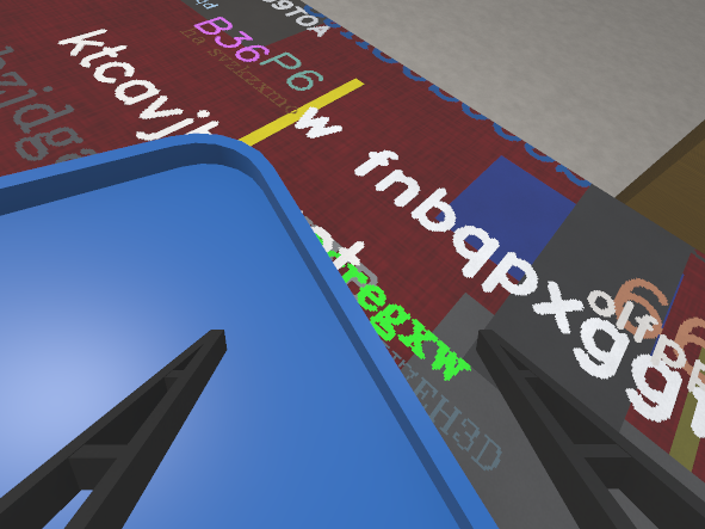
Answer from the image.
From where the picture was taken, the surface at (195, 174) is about 14 cm away.
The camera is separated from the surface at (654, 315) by 14 cm.
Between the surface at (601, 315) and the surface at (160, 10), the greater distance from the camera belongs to the surface at (160, 10).
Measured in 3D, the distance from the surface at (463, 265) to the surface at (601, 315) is 6 cm.
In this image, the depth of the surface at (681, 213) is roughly 86 cm.
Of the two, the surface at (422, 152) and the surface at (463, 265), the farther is the surface at (422, 152).
